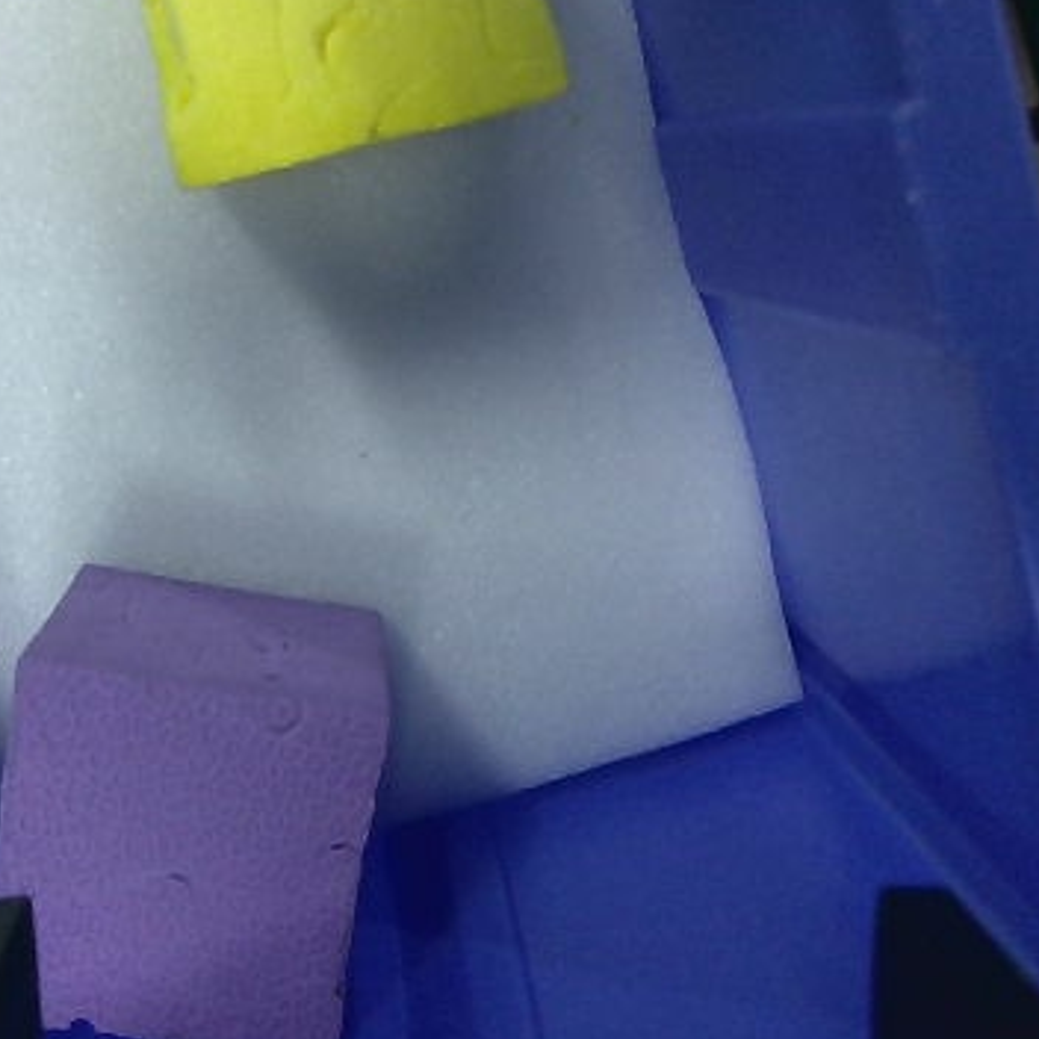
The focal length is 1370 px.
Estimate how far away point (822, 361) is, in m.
0.21
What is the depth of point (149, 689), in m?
0.22
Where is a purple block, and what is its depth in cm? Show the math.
Location: (202, 727)
Edges: (3, 785), (364, 842)
Span in the image = sqrt((364 - 3)^2 + (842 - 785)^2) = 365 px
Physical span ≈ 5.9 cm
Distance = focal length * physical span / span in the image = 1370 * 5.9 / 365 = 22.1 cm
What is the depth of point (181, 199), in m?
0.26
